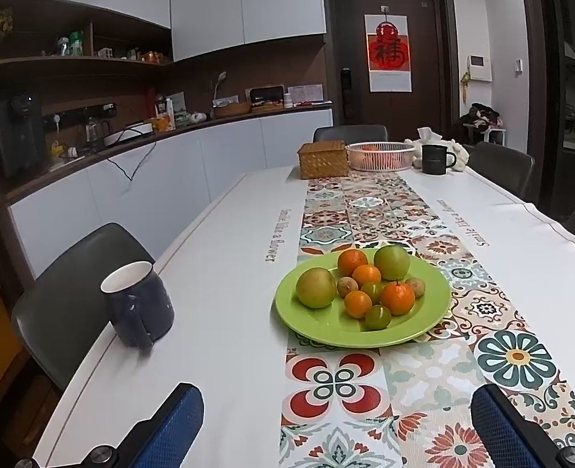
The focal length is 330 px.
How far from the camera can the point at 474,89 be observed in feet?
6.68

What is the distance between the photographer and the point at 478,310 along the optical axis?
1.123 feet

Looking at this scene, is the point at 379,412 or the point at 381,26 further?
the point at 381,26

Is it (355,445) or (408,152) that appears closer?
(355,445)

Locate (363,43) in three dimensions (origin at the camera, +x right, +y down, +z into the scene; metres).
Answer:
(0.517, -1.513, 2.192)

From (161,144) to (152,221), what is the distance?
419mm

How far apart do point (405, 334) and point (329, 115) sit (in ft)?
6.32

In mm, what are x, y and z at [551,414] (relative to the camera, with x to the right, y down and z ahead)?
(233, 152, 184)

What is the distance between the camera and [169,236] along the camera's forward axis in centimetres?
160.8

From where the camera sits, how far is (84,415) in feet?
0.91

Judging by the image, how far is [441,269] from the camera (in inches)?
17.52

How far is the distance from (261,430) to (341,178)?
88.1 centimetres

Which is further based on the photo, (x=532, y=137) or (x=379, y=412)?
(x=532, y=137)

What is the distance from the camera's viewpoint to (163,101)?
1793mm

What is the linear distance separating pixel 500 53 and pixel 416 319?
2.45 metres

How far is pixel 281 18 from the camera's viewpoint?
1.77m

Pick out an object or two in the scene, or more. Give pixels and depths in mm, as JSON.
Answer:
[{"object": "black mug", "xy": [435, 159], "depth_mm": 976}, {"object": "green plate", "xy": [299, 318], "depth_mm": 363}]

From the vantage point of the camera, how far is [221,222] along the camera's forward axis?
794 mm
